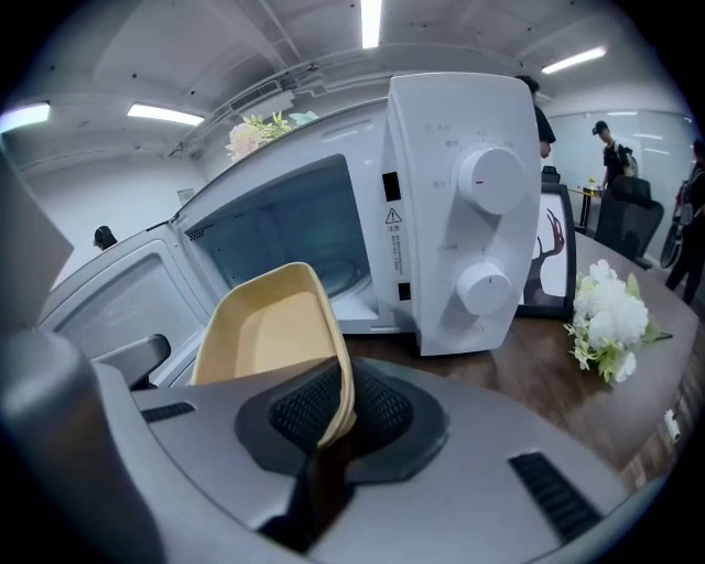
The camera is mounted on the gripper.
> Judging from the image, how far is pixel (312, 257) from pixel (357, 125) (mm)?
383
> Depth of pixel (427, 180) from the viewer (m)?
0.090
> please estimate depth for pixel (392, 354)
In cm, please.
20.1
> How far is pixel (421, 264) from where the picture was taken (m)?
0.123
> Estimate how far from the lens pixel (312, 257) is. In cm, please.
46.2
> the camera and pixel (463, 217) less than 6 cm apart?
no
